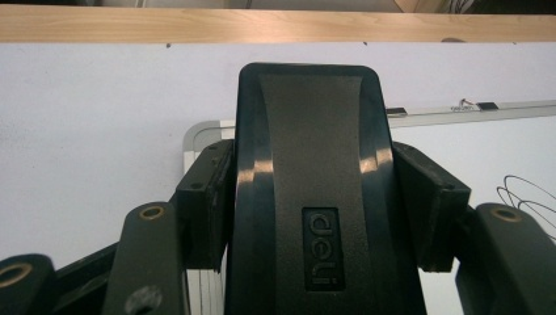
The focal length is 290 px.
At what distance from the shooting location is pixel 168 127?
207 mm

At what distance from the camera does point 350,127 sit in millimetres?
91

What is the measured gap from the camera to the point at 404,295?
0.069 meters

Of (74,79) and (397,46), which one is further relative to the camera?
(397,46)

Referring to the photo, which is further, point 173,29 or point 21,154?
point 173,29

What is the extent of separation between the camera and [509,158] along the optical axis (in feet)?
0.725

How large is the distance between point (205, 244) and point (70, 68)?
0.240m

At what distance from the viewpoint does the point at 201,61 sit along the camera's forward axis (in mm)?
255

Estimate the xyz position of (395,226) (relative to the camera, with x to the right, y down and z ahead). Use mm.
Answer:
(32, 19, 78)

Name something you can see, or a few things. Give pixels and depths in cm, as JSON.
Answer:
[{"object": "black whiteboard eraser", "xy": [315, 190], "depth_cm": 8.1}]

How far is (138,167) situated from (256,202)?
137 millimetres

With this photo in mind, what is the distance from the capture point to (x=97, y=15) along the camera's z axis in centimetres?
30.7

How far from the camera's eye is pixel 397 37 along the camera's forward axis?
1.159ft

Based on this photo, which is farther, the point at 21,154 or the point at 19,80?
the point at 19,80

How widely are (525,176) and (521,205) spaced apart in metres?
0.030

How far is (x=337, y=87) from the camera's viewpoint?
3.88 inches

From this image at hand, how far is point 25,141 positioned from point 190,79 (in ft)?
0.396

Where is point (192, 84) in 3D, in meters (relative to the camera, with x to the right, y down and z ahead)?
(-0.072, -0.061, 0.236)
